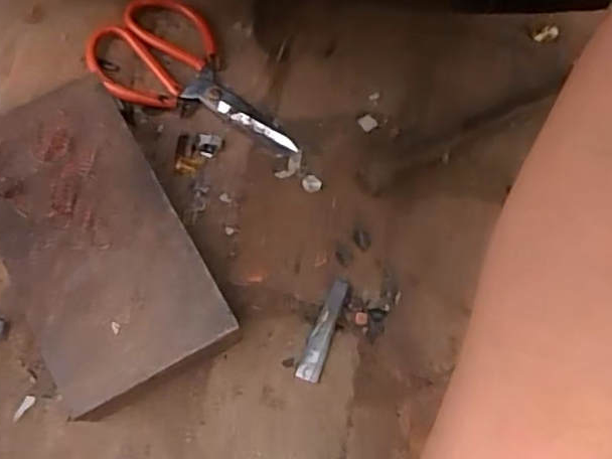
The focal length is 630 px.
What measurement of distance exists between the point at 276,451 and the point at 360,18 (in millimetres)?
378

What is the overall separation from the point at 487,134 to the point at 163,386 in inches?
12.70

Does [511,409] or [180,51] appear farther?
[180,51]

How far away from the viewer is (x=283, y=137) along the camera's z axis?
1.712ft

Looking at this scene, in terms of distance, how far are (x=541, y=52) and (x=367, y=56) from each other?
0.149 m

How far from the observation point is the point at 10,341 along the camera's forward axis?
45.9 centimetres

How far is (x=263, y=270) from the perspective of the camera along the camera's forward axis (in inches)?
19.05

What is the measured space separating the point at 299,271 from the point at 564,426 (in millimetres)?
259

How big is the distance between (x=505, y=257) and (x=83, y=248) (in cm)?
28.2

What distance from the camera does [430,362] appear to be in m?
0.464

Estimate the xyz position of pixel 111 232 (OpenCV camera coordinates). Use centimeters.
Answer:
(-13.4, 0.2, 42.9)

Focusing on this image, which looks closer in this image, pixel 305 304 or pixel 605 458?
pixel 605 458

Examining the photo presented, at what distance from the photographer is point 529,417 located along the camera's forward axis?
0.257 meters

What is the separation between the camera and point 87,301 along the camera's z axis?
0.412m

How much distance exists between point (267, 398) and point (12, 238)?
210 millimetres

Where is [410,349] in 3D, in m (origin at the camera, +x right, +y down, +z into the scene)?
(0.076, 0.088, 0.470)

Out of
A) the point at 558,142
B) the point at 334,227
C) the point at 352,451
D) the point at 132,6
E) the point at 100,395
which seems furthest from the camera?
the point at 132,6

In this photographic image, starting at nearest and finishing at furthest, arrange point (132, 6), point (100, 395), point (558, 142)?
point (558, 142)
point (100, 395)
point (132, 6)

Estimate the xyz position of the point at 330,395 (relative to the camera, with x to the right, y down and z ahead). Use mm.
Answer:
(18, 119, 457)

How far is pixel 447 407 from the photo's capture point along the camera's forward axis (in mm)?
301

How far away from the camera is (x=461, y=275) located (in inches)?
19.03

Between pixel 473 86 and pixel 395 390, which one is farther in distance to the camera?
pixel 473 86

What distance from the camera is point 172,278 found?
1.378 feet
